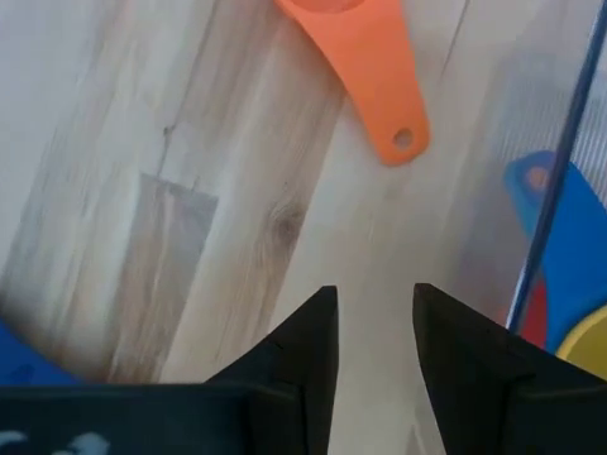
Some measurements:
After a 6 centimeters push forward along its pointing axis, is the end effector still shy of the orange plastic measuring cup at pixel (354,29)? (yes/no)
Yes.
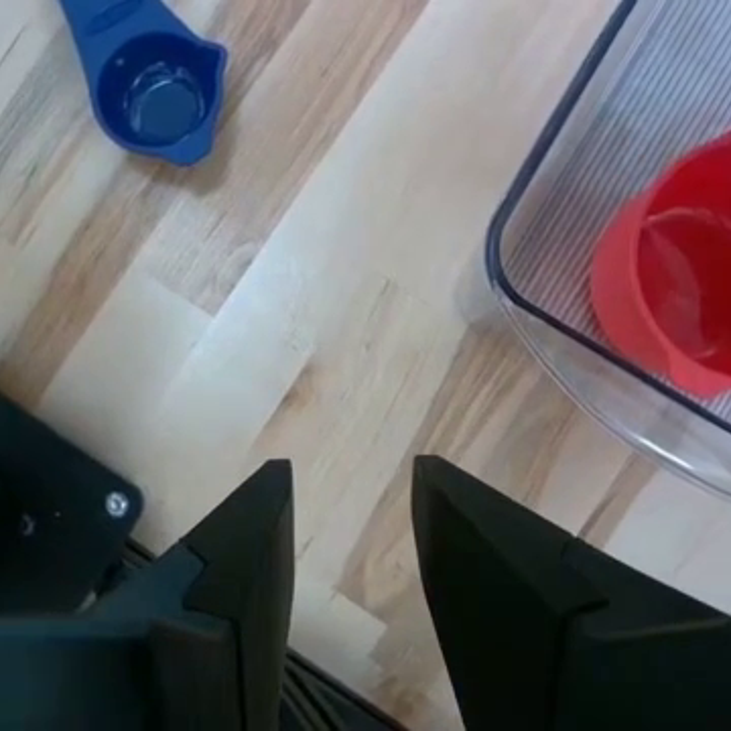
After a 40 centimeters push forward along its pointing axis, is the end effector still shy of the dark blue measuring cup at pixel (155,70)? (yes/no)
No.
